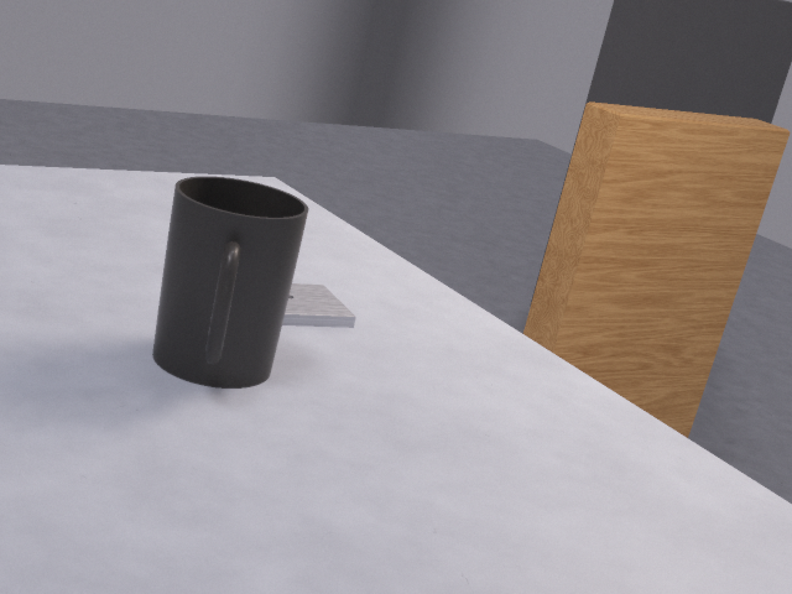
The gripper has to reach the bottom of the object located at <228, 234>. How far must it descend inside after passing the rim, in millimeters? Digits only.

108

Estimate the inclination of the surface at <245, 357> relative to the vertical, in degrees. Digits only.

2

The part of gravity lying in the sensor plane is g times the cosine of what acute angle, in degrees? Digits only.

18

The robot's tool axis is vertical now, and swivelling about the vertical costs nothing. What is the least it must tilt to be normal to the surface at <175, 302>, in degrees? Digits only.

88

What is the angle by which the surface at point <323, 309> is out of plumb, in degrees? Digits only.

88

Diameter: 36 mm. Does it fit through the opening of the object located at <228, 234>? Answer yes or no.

Yes

